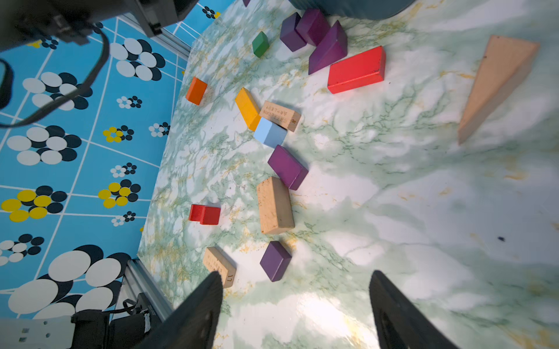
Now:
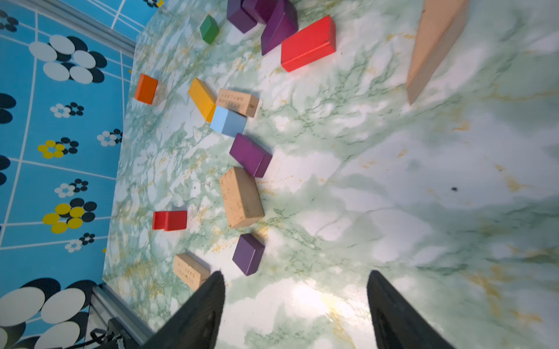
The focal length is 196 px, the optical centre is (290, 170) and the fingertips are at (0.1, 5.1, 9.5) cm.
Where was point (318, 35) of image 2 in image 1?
[367, 63]
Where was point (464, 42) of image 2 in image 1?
[527, 90]
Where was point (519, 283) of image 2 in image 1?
out of view
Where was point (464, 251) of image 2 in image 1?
[507, 306]
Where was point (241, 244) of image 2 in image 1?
[270, 250]
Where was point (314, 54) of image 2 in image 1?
[362, 81]
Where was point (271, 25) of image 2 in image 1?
[321, 48]
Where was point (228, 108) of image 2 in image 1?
[271, 121]
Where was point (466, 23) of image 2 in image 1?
[531, 71]
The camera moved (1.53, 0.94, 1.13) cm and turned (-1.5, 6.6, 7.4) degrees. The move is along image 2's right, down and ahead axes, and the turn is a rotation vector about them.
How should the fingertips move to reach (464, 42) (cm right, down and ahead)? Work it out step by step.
Match in image 1: (527, 90)
Lens distortion: small, but non-square pixels can throw off triangulation
Depth ~ 13.8 cm
Right of the camera ~ 12.3 cm
Down from the camera ~ -8.5 cm
From the fingertips = (right, down, depth) - fingertips = (12.3, -8.5, 13.8) - (0.1, 5.1, 9.5) = (12.2, -13.6, 4.3) cm
Between the fingers? no
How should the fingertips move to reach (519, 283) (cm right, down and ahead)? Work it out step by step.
Match in image 1: out of view, so can't triangulate
Depth ~ 10.9 cm
Right of the camera ~ 12.8 cm
Down from the camera ~ 6.0 cm
From the fingertips = (right, down, depth) - fingertips = (12.8, 6.0, 10.9) - (0.1, 5.1, 9.5) = (12.7, 0.9, 1.4) cm
Between the fingers? no
